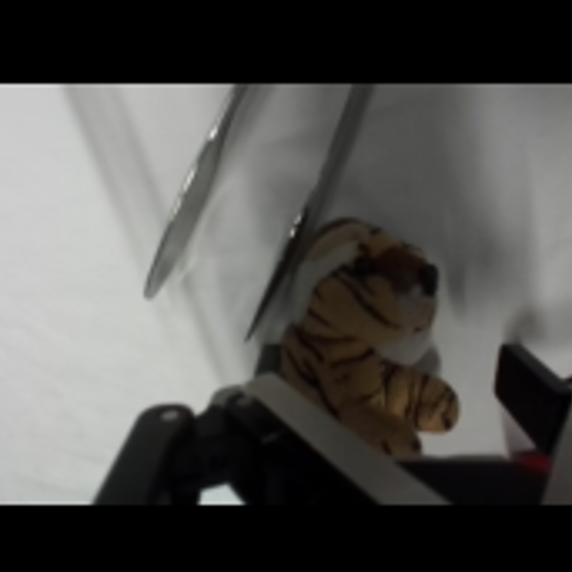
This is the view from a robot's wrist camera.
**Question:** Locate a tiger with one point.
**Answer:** x=366, y=342

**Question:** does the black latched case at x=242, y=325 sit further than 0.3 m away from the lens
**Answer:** I don't see a black latched case.

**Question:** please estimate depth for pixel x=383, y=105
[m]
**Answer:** About 0.181 m from the camera.

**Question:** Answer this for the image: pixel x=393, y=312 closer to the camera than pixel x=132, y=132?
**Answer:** yep

